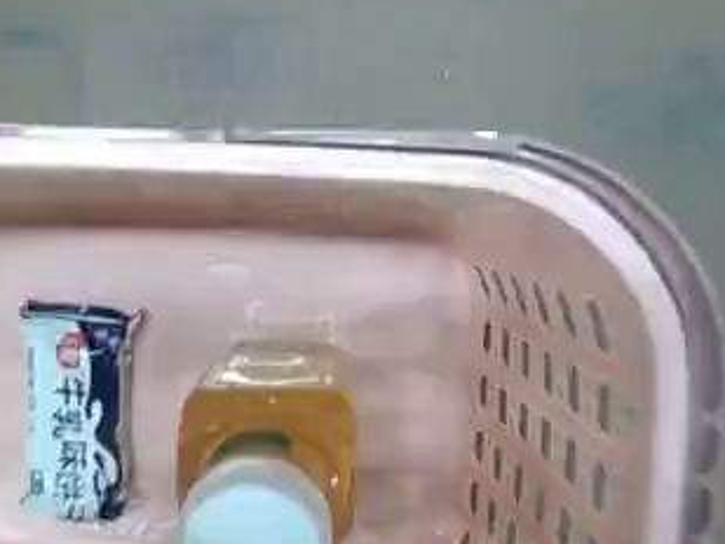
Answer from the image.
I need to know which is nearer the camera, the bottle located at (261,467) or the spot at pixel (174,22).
the bottle located at (261,467)
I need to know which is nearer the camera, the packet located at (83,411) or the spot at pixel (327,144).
the spot at pixel (327,144)
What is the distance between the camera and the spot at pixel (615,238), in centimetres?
21.1 centimetres
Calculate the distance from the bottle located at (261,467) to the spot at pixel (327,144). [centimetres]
8.6 centimetres
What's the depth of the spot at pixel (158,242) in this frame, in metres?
0.373 metres
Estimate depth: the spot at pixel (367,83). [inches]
14.8 inches
